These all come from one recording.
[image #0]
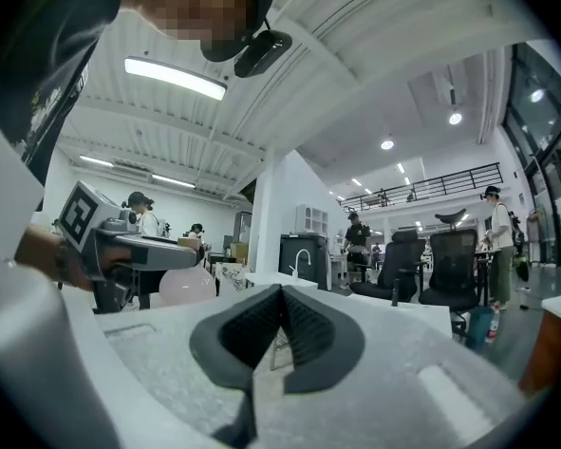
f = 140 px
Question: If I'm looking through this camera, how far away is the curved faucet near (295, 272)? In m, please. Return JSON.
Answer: {"estimate_m": 1.62}

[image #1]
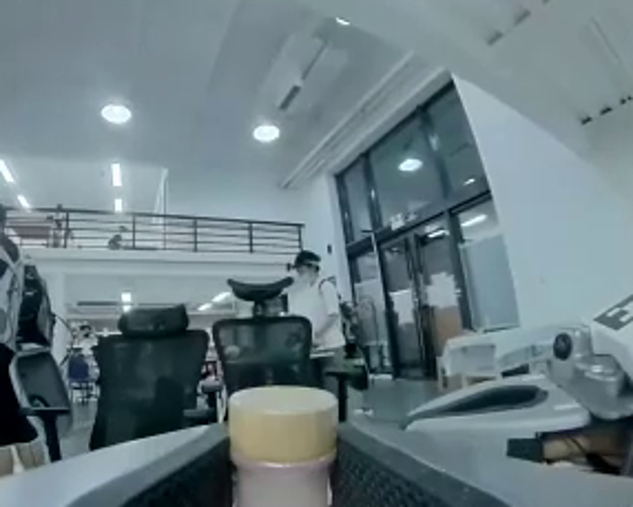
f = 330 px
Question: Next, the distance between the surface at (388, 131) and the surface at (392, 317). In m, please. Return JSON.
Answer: {"estimate_m": 3.85}

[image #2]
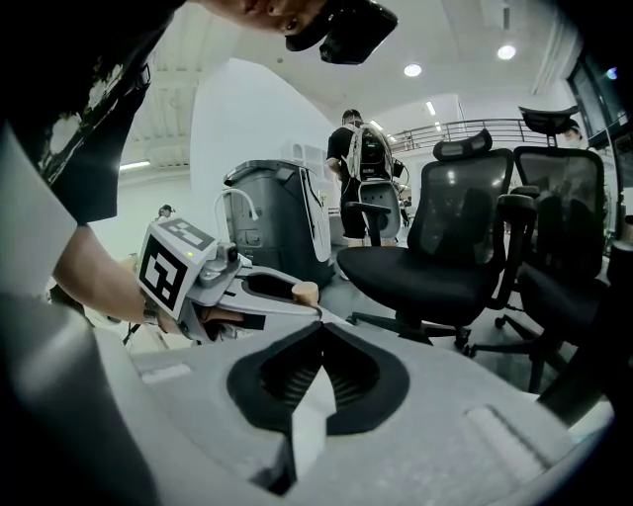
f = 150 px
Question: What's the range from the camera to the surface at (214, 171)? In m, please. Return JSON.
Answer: {"estimate_m": 1.13}

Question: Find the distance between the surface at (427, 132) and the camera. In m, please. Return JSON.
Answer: {"estimate_m": 4.60}

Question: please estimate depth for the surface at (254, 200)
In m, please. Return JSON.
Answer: {"estimate_m": 1.03}

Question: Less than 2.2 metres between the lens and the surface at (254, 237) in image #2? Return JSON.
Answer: {"estimate": true}

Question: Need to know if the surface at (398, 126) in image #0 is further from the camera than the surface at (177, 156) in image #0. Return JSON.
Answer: {"estimate": true}

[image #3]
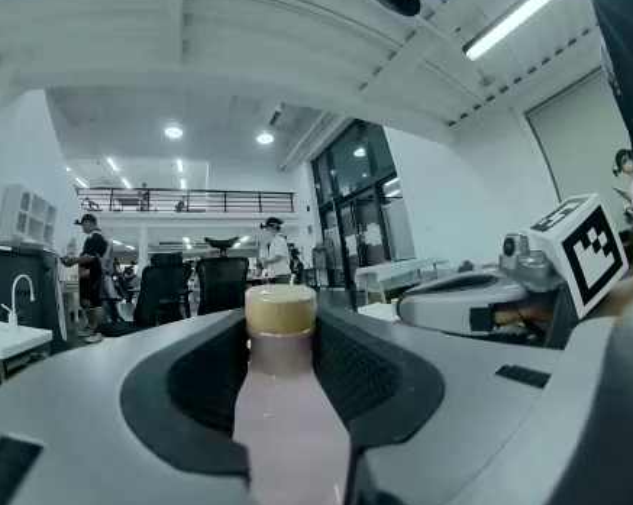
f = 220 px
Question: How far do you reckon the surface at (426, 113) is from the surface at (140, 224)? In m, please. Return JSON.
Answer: {"estimate_m": 8.63}

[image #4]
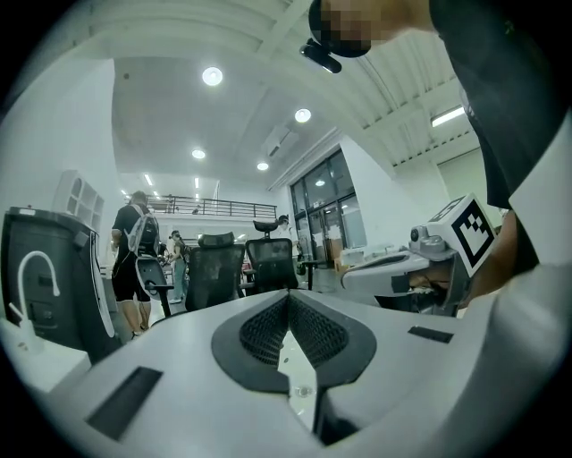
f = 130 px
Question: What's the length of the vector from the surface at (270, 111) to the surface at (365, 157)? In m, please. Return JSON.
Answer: {"estimate_m": 3.89}

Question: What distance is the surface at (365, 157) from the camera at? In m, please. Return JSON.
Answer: {"estimate_m": 4.00}

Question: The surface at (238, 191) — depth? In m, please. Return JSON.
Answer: {"estimate_m": 7.67}

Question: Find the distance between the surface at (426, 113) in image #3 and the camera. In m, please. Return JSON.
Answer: {"estimate_m": 2.72}

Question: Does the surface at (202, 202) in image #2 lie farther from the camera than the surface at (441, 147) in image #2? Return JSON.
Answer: {"estimate": true}

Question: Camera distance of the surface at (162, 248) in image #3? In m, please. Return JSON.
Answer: {"estimate_m": 7.04}

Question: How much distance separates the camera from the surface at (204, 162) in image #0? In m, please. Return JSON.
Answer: {"estimate_m": 3.29}

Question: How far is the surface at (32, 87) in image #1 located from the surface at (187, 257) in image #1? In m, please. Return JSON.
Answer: {"estimate_m": 4.86}

